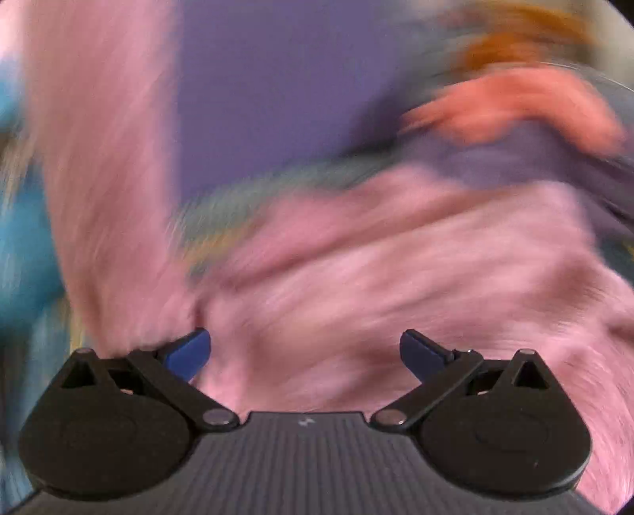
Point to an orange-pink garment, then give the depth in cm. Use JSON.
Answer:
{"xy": [515, 107], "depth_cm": 24.6}

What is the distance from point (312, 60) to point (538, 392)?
40.3 cm

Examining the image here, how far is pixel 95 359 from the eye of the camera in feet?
0.237

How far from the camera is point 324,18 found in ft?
0.953

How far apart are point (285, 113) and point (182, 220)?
20.5cm

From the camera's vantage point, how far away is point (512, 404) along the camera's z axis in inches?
2.11

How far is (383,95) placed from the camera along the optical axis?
349 millimetres

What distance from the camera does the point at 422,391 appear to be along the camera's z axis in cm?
7.0

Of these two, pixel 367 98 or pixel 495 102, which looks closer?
pixel 495 102

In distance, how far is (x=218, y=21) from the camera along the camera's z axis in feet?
0.897

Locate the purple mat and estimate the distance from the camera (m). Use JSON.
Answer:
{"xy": [277, 99], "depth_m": 0.338}

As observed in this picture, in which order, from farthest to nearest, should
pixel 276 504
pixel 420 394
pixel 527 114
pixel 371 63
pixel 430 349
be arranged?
pixel 371 63
pixel 527 114
pixel 430 349
pixel 420 394
pixel 276 504

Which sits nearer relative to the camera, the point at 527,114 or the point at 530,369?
the point at 530,369

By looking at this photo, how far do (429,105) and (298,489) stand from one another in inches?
16.95

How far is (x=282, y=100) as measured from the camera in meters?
0.340

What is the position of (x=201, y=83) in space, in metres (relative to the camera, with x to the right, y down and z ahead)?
(-0.139, -0.233, 0.313)

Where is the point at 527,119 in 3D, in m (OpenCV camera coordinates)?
(0.264, -0.172, 0.247)

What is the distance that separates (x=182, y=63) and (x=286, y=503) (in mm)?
429

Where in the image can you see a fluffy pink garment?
[377,285]

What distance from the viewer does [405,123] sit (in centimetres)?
36.9
